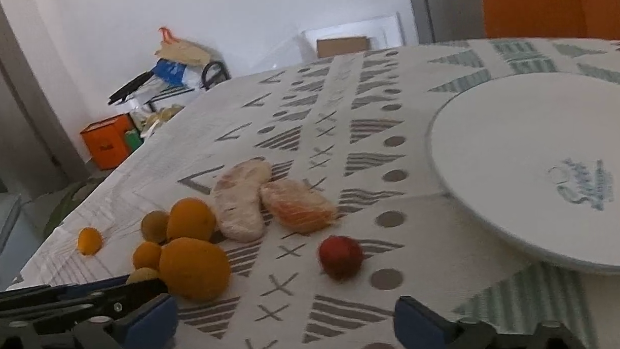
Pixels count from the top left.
Query: Looking at the red fruit at (340,255), how wide is it?
a. 0.6 centimeters b. 2.4 centimeters c. 1.3 centimeters
Result: b. 2.4 centimeters
Query: How far off is the red fruit at (340,255) from whoever took this picture?
a. 9.7 centimeters b. 20.2 centimeters
Result: b. 20.2 centimeters
Query: Between the red fruit at (340,255) and the white plate at (526,156), how far is it?
a. 9.4 centimeters b. 15.3 centimeters
Result: b. 15.3 centimeters
